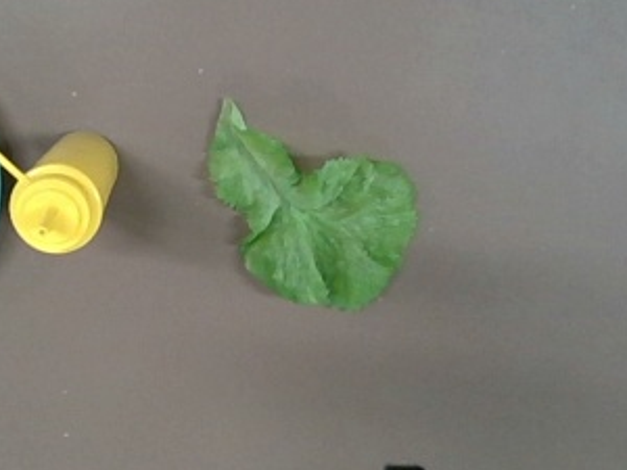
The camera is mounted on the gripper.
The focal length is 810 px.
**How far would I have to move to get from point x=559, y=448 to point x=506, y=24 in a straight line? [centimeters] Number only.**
31.9

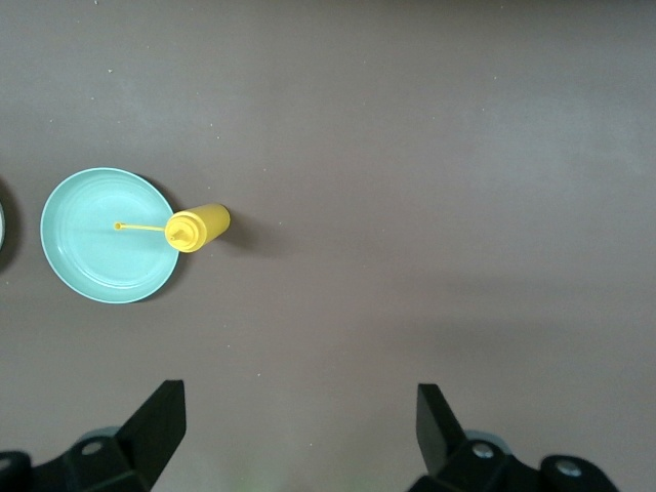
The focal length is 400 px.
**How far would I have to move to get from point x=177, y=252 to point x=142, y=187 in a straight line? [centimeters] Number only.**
10.6

